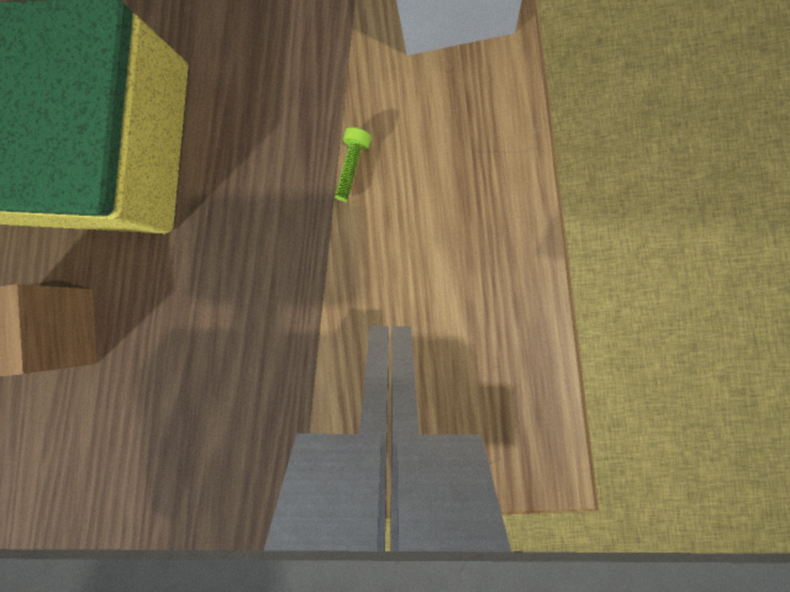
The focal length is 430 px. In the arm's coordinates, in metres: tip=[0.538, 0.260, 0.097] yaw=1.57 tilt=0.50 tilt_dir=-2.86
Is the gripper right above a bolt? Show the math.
Bolt: at (352, 159)
Going straight down, the gripper lands at: (405, 337)
Error right in the image: about -0.019 m
Error up in the image: about 0.063 m
Image right, in the arm's axes = (cos(yaw), sin(yaw)) = (cos(1.57), sin(1.57)) = (0.001, 1.000)
Image up, in the arm's axes = (-sin(yaw), cos(yaw)) = (-1.000, 0.001)
Move = error right * image right + error up * image up = -0.019 * (0.001, 1.000) + 0.063 * (-1.000, 0.001) = (-0.063, -0.019) m
Target = tip + move = (0.538, 0.260) + (-0.063, -0.019) = (0.475, 0.241) m
Length of the move = sqrt((-0.063)^2 + (-0.019)^2) = 0.066 m
Lined up (within 0.02 m)? 0.066 >= 0.02, so no
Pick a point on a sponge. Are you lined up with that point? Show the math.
Sponge: at (88, 117)
Going straight down, the gripper lands at: (405, 337)
Error right in the image: about -0.097 m
Error up in the image: about 0.069 m
Image right, in the arm's axes = (cos(yaw), sin(yaw)) = (cos(1.57), sin(1.57)) = (0.001, 1.000)
Image up, in the arm's axes = (-sin(yaw), cos(yaw)) = (-1.000, 0.001)
Move = error right * image right + error up * image up = -0.097 * (0.001, 1.000) + 0.069 * (-1.000, 0.001) = (-0.069, -0.097) m
Target = tip + move = (0.538, 0.260) + (-0.069, -0.097) = (0.469, 0.163) m
Length of the move = sqrt((-0.069)^2 + (-0.097)^2) = 0.119 m
Lined up (within 0.02 m)? 0.119 >= 0.02, so no
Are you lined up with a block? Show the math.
Block: at (46, 328)
Going straight down, the gripper lands at: (405, 337)
Error right in the image: about -0.126 m
Error up in the image: about 0.002 m
Image right, in the arm's axes = (cos(yaw), sin(yaw)) = (cos(1.57), sin(1.57)) = (0.001, 1.000)
Image up, in the arm's axes = (-sin(yaw), cos(yaw)) = (-1.000, 0.001)
Move = error right * image right + error up * image up = -0.126 * (0.001, 1.000) + 0.002 * (-1.000, 0.001) = (-0.002, -0.126) m
Target = tip + move = (0.538, 0.260) + (-0.002, -0.126) = (0.536, 0.134) m
Length of the move = sqrt((-0.002)^2 + (-0.126)^2) = 0.126 m
Lined up (within 0.02 m)? 0.126 >= 0.02, so no
